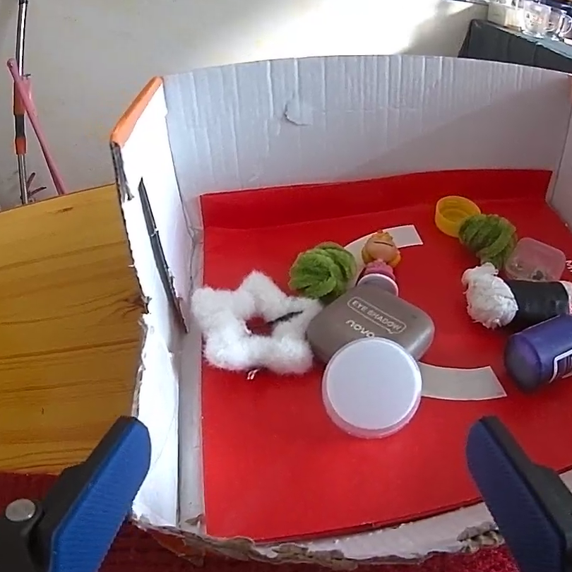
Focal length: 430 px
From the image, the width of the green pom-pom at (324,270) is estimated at 0.03 metres.
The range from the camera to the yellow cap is 0.27 metres.
